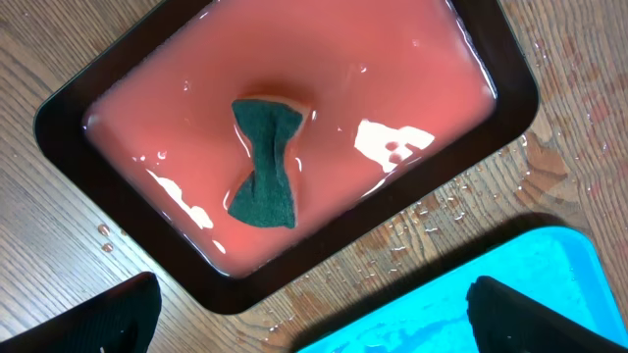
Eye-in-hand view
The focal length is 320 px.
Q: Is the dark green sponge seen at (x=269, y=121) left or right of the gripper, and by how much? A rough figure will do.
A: It comes to 3 cm left.
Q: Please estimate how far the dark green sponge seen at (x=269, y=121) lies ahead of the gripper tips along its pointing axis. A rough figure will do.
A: 13 cm in the pointing direction.
